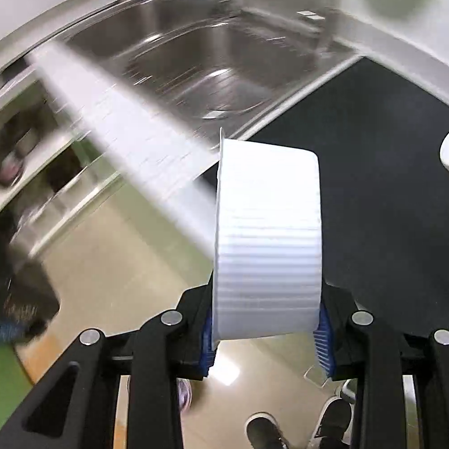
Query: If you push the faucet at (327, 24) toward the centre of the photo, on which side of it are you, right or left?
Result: Right
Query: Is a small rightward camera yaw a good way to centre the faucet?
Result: Yes
